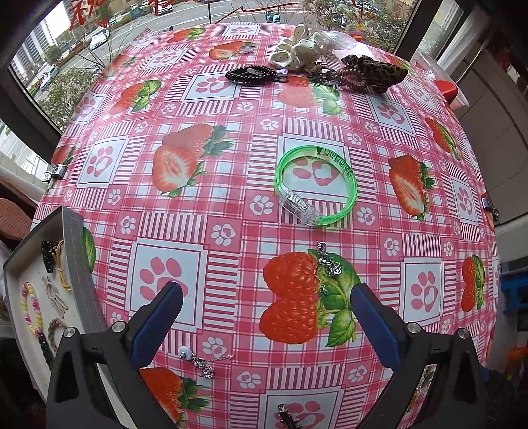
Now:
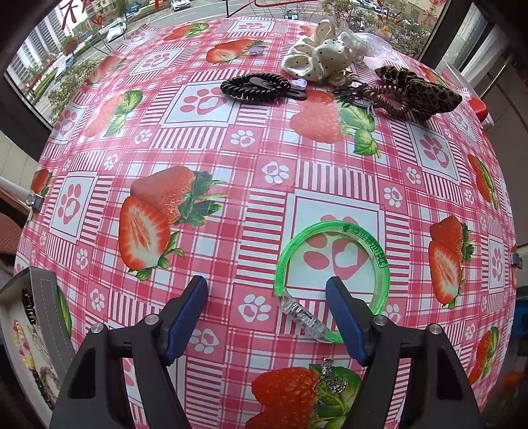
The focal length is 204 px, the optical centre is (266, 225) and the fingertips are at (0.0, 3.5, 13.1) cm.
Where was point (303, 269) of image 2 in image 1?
[293, 178]
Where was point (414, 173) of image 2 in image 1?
[372, 126]
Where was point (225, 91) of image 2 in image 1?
[229, 77]
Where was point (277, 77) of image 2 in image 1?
[266, 68]
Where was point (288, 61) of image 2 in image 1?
[273, 56]
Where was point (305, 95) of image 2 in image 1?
[287, 79]
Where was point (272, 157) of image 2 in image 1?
[266, 116]
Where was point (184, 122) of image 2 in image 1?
[201, 98]
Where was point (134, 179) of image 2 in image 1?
[164, 134]
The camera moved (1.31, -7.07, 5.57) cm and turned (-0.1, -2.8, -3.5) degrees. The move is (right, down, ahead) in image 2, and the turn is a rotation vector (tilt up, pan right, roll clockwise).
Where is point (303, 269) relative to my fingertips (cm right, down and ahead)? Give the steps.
Same point in image 1: (293, 178)
Lens distortion: small
Corrected for the turn = (293, 178) rotated by (0.1, 2.8, 3.5) degrees = (306, 179)
Disparity in y = 179 - 269 = -90 px
Pixels from centre = 179 - 225 = -46 px
Depth = (focal length * move down - pixels from centre * move ahead) / disparity = (204 * (-7.07) - (-46) * 5.57) / (-90) = (-1442.28 - (-256.22)) / (-90) = -1186.06 / (-90) = 13.2 cm
Right of the camera = (x - centre x) * depth / focal length = (303 - 266) * 13.2 / 204 = 2.4 cm
Down from the camera = (y - centre y) * depth / focal length = (269 - 225) * 13.2 / 204 = 2.8 cm
From the fingertips = (right, down, depth) - fingertips = (2.4, 2.8, 13.2) - (0.0, 3.5, 13.1) = (2.4, -0.7, 0.1) cm
Would closing now pinch that exact spot? maybe
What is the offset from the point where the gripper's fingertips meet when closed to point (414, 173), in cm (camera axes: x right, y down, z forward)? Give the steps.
Same point in image 1: (372, 126)
Lens distortion: too large to triangulate
Depth ~ 15.3 cm
Right of the camera ~ 14.2 cm
Down from the camera ~ -5.0 cm
From the fingertips = (right, down, depth) - fingertips = (14.2, -5.0, 15.3) - (0.0, 3.5, 13.1) = (14.2, -8.5, 2.2) cm
Would closing now pinch that exact spot? no
